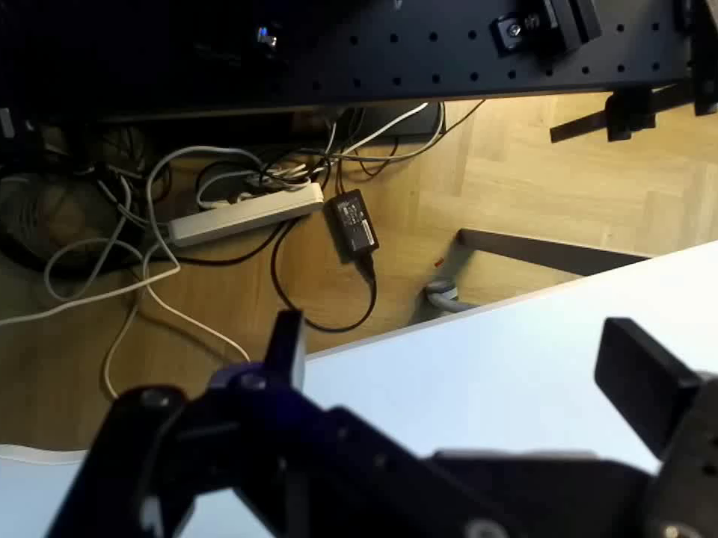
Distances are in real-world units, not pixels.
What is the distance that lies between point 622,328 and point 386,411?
1.203 feet

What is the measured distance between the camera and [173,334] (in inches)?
45.89

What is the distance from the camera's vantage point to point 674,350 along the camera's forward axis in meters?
0.530

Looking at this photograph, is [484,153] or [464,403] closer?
[464,403]

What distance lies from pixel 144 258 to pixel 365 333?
495 millimetres

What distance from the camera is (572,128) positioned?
1.923 feet

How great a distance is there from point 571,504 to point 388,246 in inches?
44.75

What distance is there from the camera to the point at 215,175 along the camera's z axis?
44.26 inches

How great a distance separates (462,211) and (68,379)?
922 mm

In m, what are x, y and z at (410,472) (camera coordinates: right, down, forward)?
(0.008, 0.031, 0.083)

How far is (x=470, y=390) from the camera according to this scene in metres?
0.504

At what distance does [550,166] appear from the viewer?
49.63 inches

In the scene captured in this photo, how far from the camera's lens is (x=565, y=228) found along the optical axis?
4.208 feet

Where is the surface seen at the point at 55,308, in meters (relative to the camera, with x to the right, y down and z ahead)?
(-0.623, 0.081, 1.119)

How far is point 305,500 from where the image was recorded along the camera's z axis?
97mm

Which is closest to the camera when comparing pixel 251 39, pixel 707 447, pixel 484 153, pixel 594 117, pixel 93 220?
pixel 707 447

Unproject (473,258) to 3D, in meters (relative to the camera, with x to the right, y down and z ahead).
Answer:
(0.259, -0.025, 1.252)

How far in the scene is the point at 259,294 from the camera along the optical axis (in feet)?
3.886

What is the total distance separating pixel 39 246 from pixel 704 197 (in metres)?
1.507

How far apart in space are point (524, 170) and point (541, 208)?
0.096 metres

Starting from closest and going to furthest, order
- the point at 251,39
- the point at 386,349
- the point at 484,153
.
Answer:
the point at 251,39, the point at 386,349, the point at 484,153

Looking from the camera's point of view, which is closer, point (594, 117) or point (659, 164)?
point (594, 117)

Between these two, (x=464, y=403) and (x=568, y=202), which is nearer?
(x=464, y=403)
